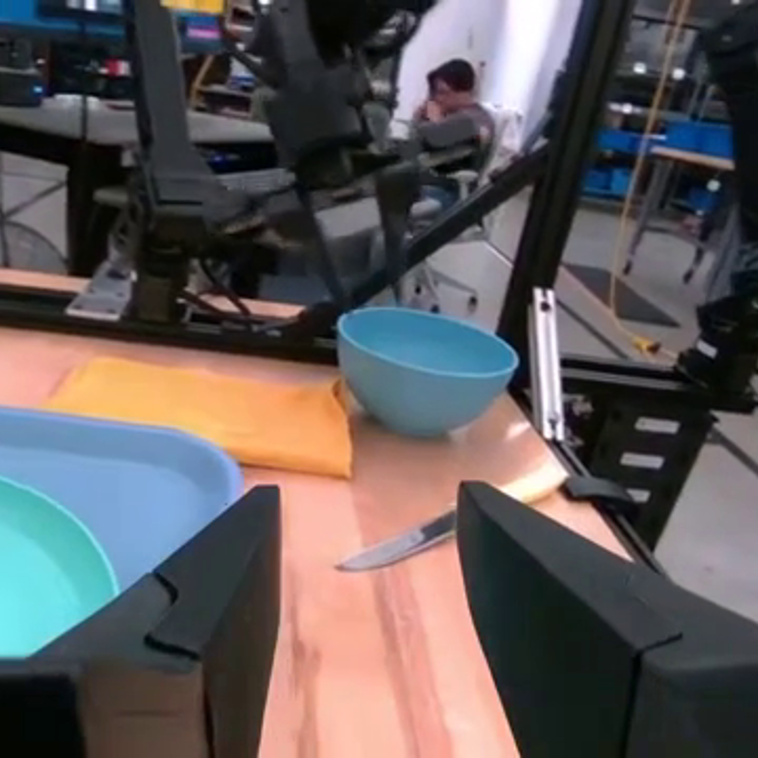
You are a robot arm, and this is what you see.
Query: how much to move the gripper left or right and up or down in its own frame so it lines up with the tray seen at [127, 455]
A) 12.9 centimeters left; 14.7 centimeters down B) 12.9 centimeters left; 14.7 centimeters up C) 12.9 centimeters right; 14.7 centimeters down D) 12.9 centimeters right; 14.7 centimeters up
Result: A) 12.9 centimeters left; 14.7 centimeters down
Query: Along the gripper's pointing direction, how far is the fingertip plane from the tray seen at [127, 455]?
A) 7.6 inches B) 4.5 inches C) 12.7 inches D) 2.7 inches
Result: C) 12.7 inches
